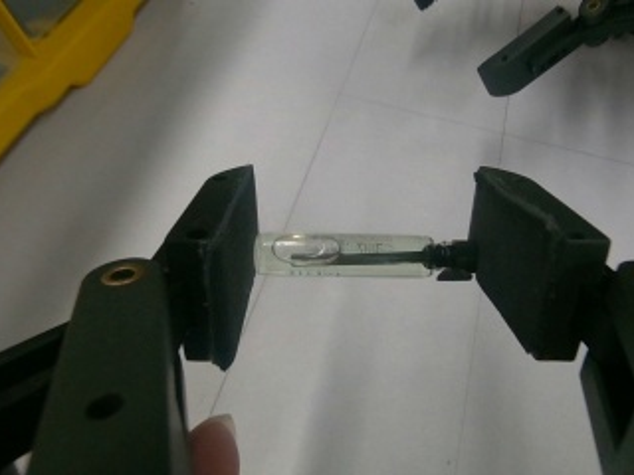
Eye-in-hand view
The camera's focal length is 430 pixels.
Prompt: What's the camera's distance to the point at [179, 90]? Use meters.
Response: The camera is 0.249 metres from the point at [179, 90].

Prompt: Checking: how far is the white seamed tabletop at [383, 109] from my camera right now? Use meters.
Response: The camera is 0.241 metres from the white seamed tabletop at [383, 109].

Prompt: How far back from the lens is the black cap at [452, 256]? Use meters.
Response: About 0.091 metres.

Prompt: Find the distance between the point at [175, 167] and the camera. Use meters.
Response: 0.223 metres from the camera.

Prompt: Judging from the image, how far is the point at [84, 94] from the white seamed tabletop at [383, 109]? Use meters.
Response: It's about 0.169 metres.

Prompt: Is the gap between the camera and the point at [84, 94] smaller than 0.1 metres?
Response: No

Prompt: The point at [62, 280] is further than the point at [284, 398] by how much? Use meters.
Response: Approximately 0.026 metres.

